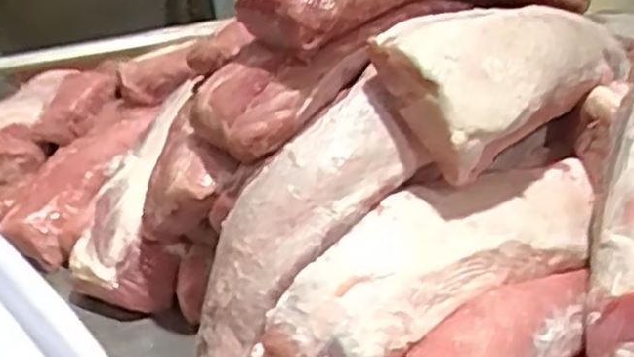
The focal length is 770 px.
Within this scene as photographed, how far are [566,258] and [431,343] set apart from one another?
19.5 centimetres

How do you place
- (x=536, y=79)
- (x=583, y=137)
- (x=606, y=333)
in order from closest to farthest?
1. (x=606, y=333)
2. (x=536, y=79)
3. (x=583, y=137)

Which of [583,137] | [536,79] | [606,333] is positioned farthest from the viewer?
[583,137]

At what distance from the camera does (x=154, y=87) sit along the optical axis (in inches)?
46.88

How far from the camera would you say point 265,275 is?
0.675 m

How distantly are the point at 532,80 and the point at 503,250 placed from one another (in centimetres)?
17.4

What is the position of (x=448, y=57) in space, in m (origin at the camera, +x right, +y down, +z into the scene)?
(0.120, -0.111, 0.714)

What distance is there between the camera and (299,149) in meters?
0.711

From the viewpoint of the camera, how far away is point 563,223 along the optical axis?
2.565 ft

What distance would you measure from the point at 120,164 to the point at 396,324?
480mm

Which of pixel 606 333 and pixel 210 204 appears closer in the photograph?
pixel 606 333

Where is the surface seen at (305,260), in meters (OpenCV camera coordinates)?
(-0.010, 0.071, 0.669)

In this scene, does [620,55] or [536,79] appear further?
[620,55]

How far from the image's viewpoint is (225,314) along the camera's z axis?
699 mm

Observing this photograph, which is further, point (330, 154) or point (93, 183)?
point (93, 183)

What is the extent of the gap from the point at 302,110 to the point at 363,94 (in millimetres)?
62

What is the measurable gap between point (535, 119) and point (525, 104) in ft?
0.157

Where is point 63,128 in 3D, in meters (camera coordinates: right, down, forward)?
(-0.415, -0.081, 1.241)

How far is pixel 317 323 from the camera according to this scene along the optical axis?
2.088 feet

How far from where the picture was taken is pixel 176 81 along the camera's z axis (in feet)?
3.749

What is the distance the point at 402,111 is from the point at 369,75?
58 millimetres

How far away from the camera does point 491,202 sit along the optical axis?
76.5 centimetres

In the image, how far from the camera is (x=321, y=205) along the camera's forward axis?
680mm
